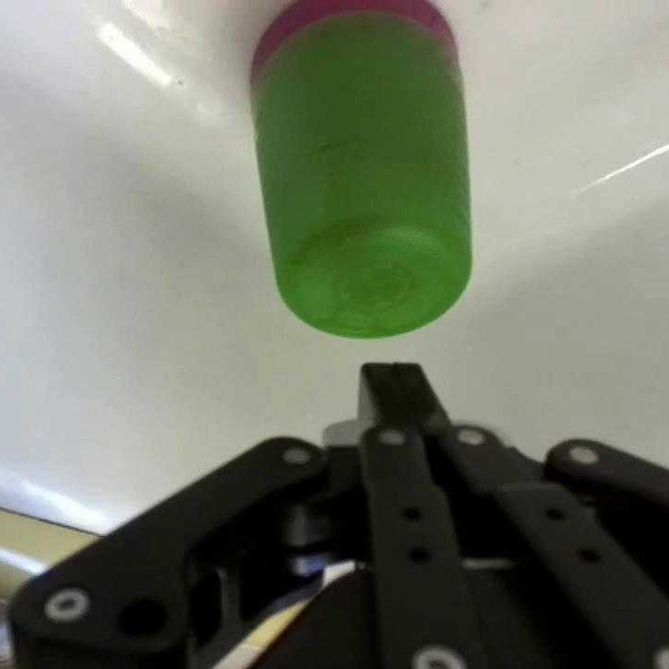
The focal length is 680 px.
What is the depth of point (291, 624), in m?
0.087
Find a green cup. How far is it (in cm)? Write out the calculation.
Position in the image: (355, 77)
Edge pixels: (260, 175), (466, 158)
Size in pixels = sqrt((466 - 260)^2 + (175 - 158)^2) = 207 px
Physical size ≈ 6.3 cm
Depth = focal length * physical size / size in pixels = 680 * 6.3 / 207 = 20.7 cm
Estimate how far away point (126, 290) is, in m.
0.243
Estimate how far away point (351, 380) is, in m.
0.320
